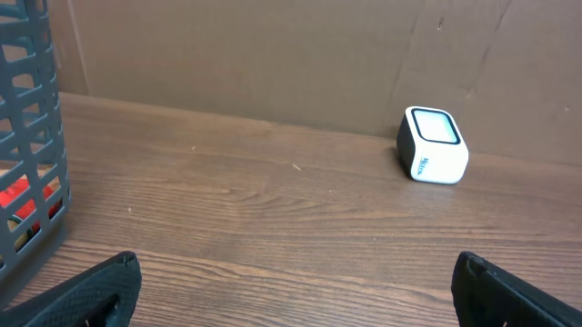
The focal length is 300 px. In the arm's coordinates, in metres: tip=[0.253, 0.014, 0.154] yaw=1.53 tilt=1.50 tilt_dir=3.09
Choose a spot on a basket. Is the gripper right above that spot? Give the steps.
Basket: at (35, 193)
Where the gripper would land: below the picture
Offset right in the picture ≈ -0.183 m
Offset up in the picture ≈ 0.111 m
Picture right, in the arm's axes = (cos(yaw), sin(yaw)) = (cos(1.53), sin(1.53)) = (0.041, 0.999)
Picture up, in the arm's axes = (-sin(yaw), cos(yaw)) = (-0.999, 0.041)
Move = offset right · picture right + offset up · picture up = -0.183 · (0.041, 0.999) + 0.111 · (-0.999, 0.041) = (-0.118, -0.178) m
Goal = tip + move = (0.253, 0.014) + (-0.118, -0.178) = (0.135, -0.164) m
Length of the move = √((-0.118)² + (-0.178)²) = 0.214 m
Lined up (within 0.02 m)? 0.214 ≥ 0.02, so no
